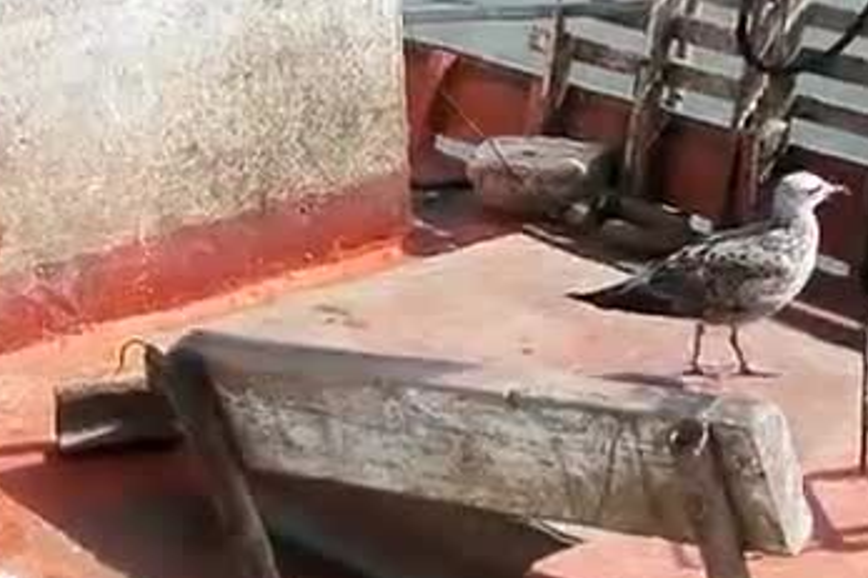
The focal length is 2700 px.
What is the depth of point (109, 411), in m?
5.99
